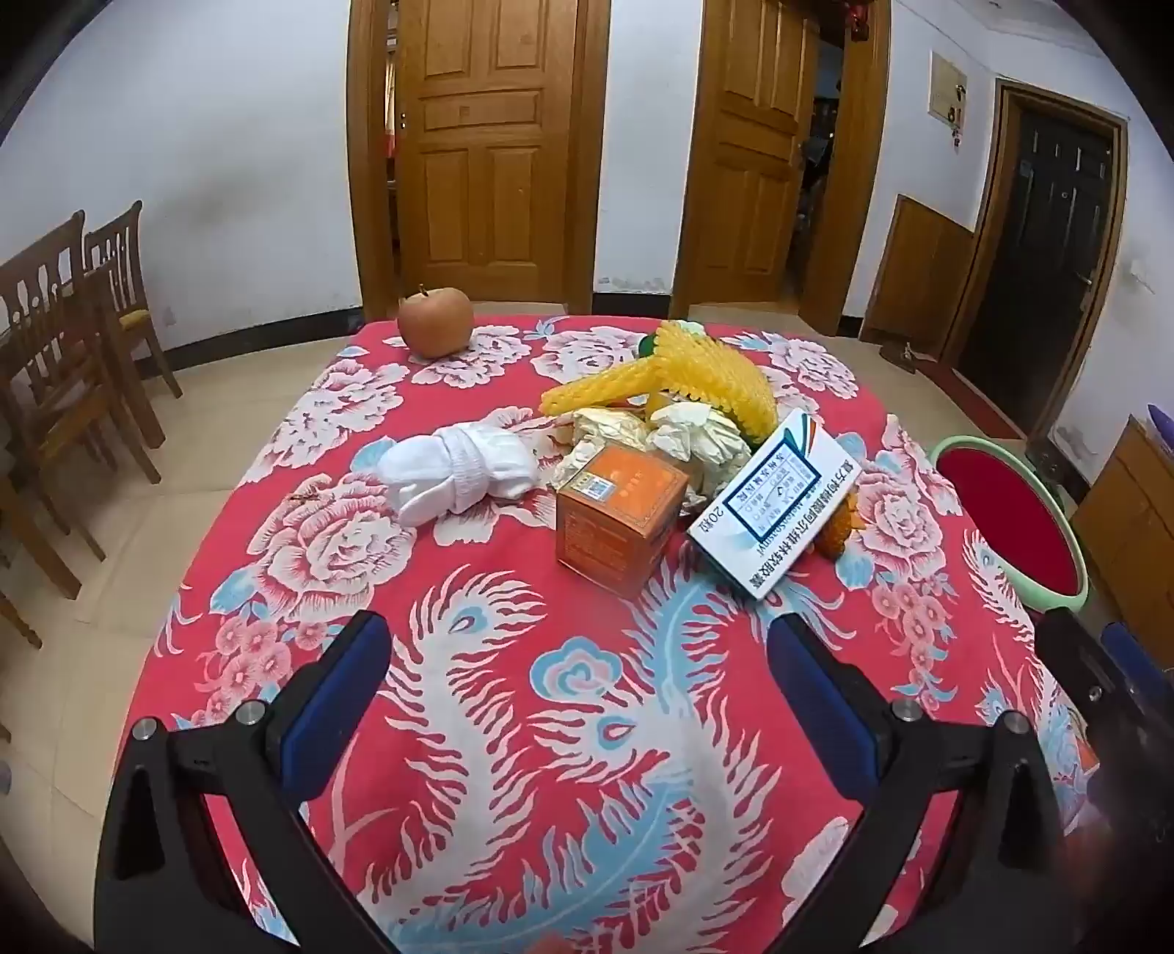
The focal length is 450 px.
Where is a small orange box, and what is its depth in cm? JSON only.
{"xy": [617, 511], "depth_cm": 18.4}
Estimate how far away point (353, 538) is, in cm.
22.7
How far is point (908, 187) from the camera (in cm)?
145.4
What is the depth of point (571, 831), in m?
0.129
